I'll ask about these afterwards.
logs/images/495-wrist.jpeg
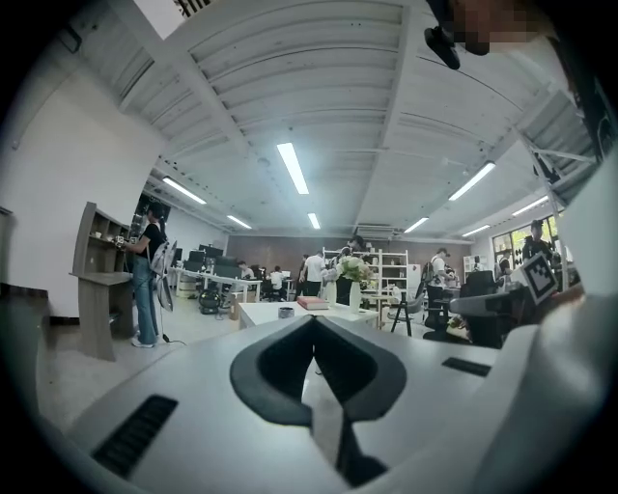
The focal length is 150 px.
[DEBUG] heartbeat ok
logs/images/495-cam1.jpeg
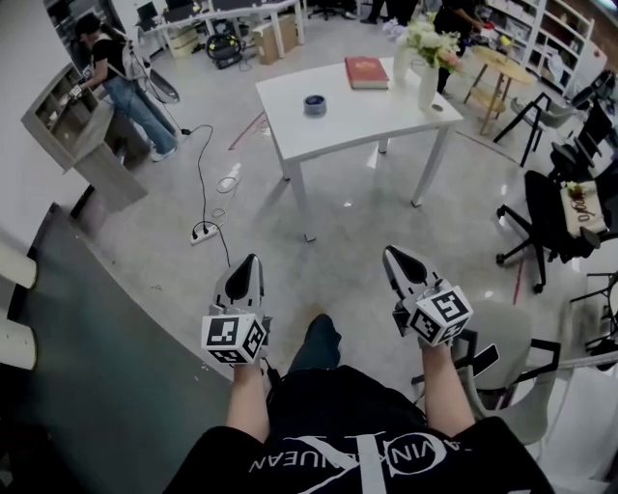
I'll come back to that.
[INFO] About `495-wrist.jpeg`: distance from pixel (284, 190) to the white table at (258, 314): 10.3 ft
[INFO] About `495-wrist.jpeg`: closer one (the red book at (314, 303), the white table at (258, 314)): the white table
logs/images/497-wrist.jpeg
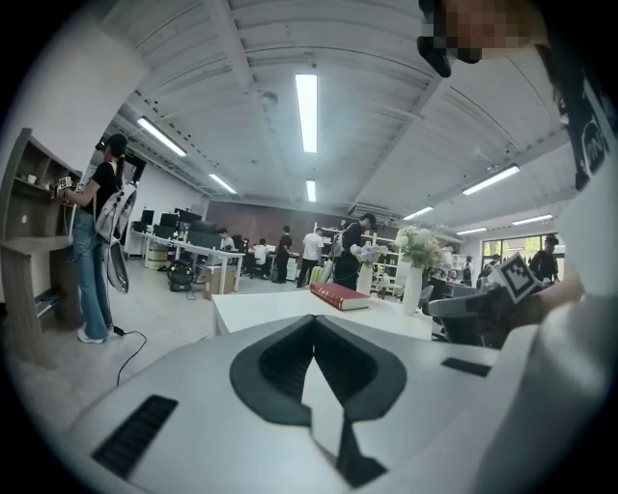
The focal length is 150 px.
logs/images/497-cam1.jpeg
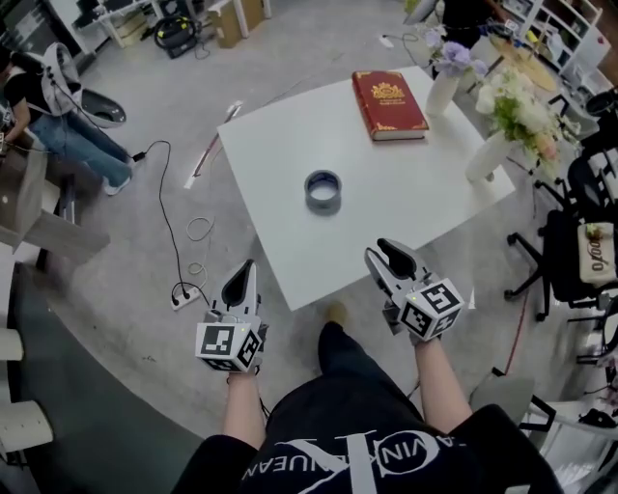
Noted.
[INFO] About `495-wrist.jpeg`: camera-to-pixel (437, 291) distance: 6.8 ft
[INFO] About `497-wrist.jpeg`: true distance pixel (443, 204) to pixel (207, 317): 18.4 ft
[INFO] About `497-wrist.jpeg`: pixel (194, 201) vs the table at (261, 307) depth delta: 12.3 ft
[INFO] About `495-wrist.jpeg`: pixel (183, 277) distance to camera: 10.5 ft
